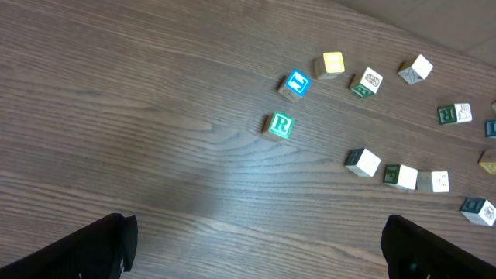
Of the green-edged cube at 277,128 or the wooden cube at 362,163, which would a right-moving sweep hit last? the wooden cube
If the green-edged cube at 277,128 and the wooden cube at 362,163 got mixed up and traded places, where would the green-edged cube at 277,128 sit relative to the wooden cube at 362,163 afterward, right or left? right
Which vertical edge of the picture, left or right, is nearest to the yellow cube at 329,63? right
